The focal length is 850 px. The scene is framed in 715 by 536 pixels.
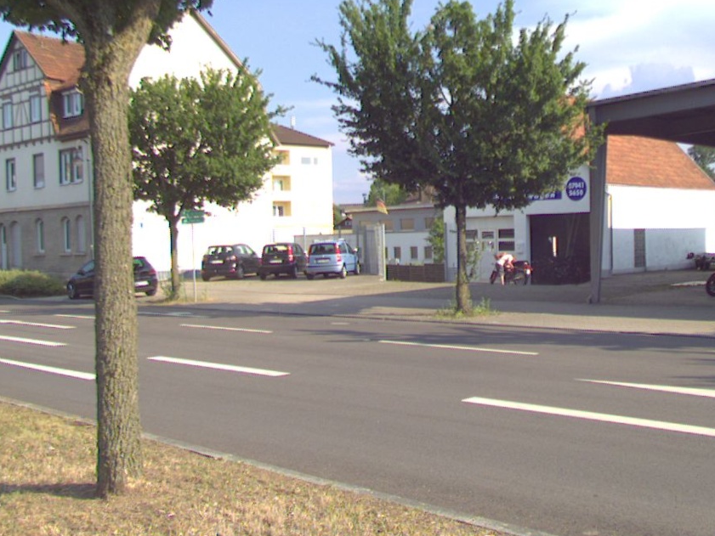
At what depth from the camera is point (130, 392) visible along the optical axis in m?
9.59

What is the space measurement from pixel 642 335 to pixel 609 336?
68cm

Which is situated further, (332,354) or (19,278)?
(19,278)

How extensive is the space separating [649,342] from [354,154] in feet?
31.2

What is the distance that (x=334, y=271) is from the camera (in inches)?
1342

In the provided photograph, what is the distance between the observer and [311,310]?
22936 mm

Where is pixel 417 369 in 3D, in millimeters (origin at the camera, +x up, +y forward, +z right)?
(-1271, 11004, 806)

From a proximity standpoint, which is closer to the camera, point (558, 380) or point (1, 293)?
point (558, 380)

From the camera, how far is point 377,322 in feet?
62.3

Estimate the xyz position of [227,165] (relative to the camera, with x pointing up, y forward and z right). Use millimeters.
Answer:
(2899, 24865, -3707)

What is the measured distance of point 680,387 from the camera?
28.7ft

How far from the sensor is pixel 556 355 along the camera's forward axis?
39.7 feet

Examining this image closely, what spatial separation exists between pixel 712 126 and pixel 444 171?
8.68m

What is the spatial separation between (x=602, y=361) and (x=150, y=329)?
35.3ft

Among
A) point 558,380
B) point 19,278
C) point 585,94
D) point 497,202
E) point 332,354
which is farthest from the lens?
point 19,278

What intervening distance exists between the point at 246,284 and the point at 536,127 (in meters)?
21.1

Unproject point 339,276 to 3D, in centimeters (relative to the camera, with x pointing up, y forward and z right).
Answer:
(-33, 3428, -65)

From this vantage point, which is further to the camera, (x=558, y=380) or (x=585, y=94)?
(x=585, y=94)

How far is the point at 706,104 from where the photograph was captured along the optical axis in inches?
715

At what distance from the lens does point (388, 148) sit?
19.7 m

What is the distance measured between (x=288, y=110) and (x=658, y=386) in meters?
20.0

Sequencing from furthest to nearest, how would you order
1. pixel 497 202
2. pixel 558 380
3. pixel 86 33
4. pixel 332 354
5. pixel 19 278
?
pixel 19 278
pixel 497 202
pixel 332 354
pixel 558 380
pixel 86 33

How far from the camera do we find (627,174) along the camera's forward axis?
33.6 m
